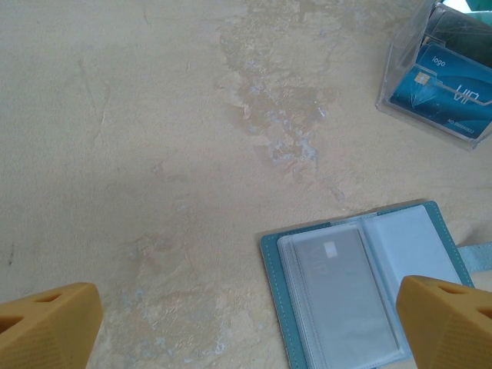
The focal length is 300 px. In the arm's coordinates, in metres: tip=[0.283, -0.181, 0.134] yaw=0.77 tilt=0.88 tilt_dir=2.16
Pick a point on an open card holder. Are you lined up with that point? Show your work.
Open card holder: at (269, 254)
Spot straight below the gripper: (208, 301)
Gap right in the picture ≈ 0.041 m
Gap up in the picture ≈ 0.031 m
Picture right, in the arm's axes = (cos(yaw), sin(yaw)) = (cos(0.77), sin(0.77)) = (0.718, 0.696)
Picture up, in the arm's axes = (-sin(yaw), cos(yaw)) = (-0.696, 0.718)
Move = gap right · picture right + gap up · picture up = 0.041 · (0.718, 0.696) + 0.031 · (-0.696, 0.718) = (0.008, 0.051) m
Goal = tip + move = (0.283, -0.181) + (0.008, 0.051) = (0.291, -0.130) m
Length of the move = √(0.008² + 0.051²) = 0.052 m
Lined up (within 0.02 m)? 0.052 ≥ 0.02, so no
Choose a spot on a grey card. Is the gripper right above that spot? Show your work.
Grey card: at (338, 288)
Spot straight below the gripper: (208, 301)
Gap right in the picture ≈ 0.088 m
Gap up in the picture ≈ 0.008 m
Picture right, in the arm's axes = (cos(yaw), sin(yaw)) = (cos(0.77), sin(0.77)) = (0.718, 0.696)
Picture up, in the arm's axes = (-sin(yaw), cos(yaw)) = (-0.696, 0.718)
Move = gap right · picture right + gap up · picture up = 0.088 · (0.718, 0.696) + 0.008 · (-0.696, 0.718) = (0.058, 0.067) m
Goal = tip + move = (0.283, -0.181) + (0.058, 0.067) = (0.341, -0.114) m
Length of the move = √(0.058² + 0.067²) = 0.089 m
Lined up (within 0.02 m)? 0.089 ≥ 0.02, so no
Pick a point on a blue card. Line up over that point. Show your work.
Blue card: at (442, 88)
Spot straight below the gripper: (208, 301)
Gap right in the picture ≈ 0.199 m
Gap up in the picture ≈ 0.181 m
Picture right, in the arm's axes = (cos(yaw), sin(yaw)) = (cos(0.77), sin(0.77)) = (0.718, 0.696)
Picture up, in the arm's axes = (-sin(yaw), cos(yaw)) = (-0.696, 0.718)
Move = gap right · picture right + gap up · picture up = 0.199 · (0.718, 0.696) + 0.181 · (-0.696, 0.718) = (0.017, 0.268) m
Goal = tip + move = (0.283, -0.181) + (0.017, 0.268) = (0.300, 0.087) m
Length of the move = √(0.017² + 0.268²) = 0.269 m
Already lined up (within 0.02 m)? 0.269 ≥ 0.02, so no
